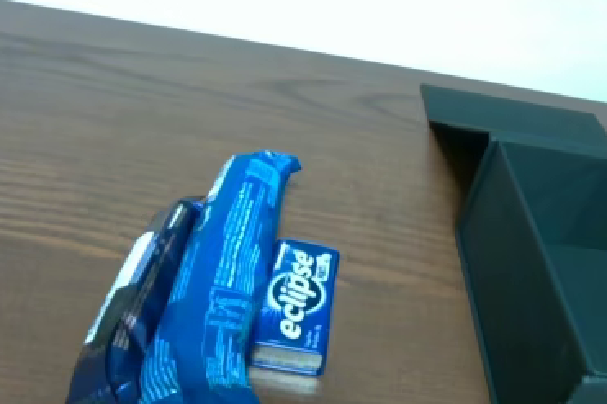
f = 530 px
the long blue wrapper located at (195,373) distance from the blue packet located at (293,323) (inches) = 2
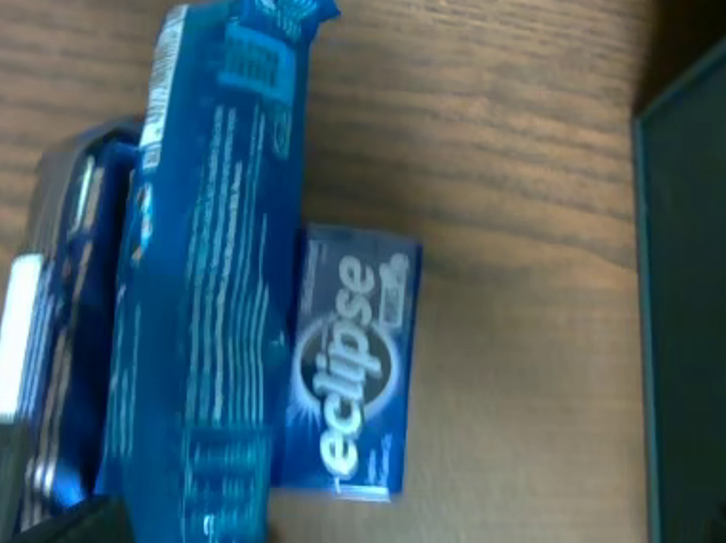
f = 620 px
the long blue wrapper located at (202,349) distance from the blue Eclipse gum pack located at (359,265) (inches) = 2
